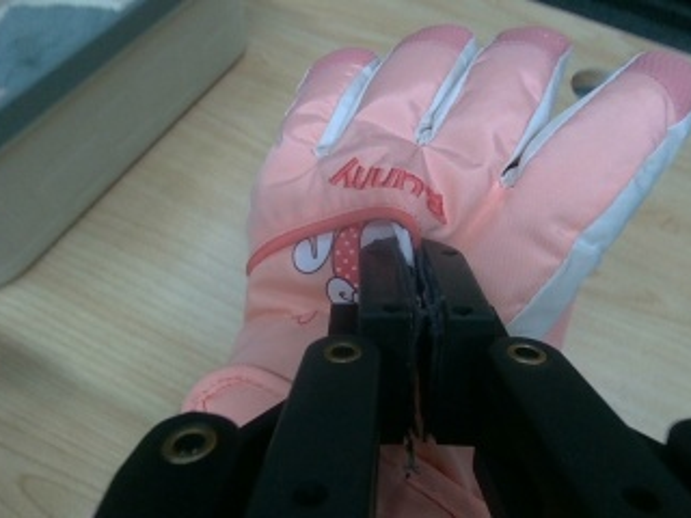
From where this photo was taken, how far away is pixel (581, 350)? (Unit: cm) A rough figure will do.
Around 25 cm.
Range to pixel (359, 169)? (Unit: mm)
Around 109 mm.
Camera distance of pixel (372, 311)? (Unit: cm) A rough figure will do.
Around 8 cm.
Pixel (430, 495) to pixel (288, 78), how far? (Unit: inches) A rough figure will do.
Around 12 in.
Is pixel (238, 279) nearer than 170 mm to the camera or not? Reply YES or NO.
NO.
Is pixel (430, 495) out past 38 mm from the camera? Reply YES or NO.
YES.
